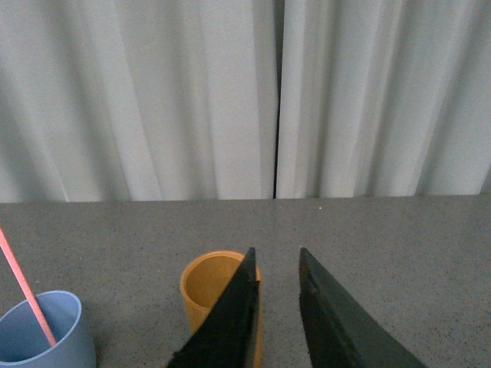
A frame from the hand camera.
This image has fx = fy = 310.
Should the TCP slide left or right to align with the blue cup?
Left, judging by the image.

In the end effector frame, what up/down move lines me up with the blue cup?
22.6 cm down in the wrist view.

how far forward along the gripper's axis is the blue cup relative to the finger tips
Estimated 11.1 cm.

